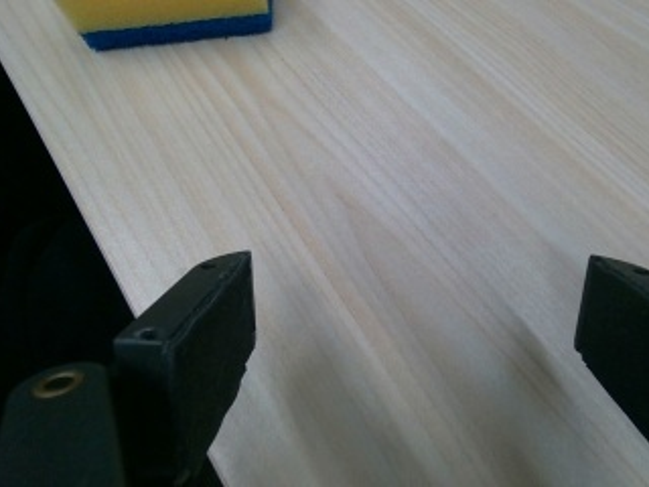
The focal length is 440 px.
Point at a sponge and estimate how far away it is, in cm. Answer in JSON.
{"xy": [118, 25], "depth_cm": 15.5}
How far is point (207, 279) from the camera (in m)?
0.08
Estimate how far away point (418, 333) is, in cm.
12.0
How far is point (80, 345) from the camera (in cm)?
21.8
